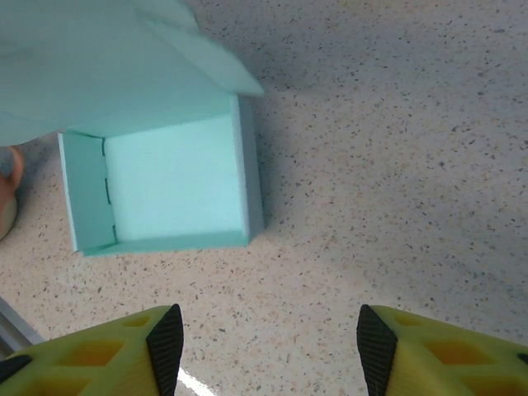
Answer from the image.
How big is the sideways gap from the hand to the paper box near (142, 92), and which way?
The sideways correction needed to align the end effector with the paper box near (142, 92) is 0.082 m left.

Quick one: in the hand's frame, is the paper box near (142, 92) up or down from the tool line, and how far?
The up/down move of the end effector in its own frame that lines it up with the paper box near (142, 92) is 0.043 m up.

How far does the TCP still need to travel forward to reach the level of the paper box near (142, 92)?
The approach depth from the fingertips to the paper box near (142, 92) is about 0.149 m.

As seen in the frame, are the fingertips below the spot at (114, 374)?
No.

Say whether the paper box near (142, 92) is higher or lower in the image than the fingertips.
The paper box near (142, 92) is higher in the image.

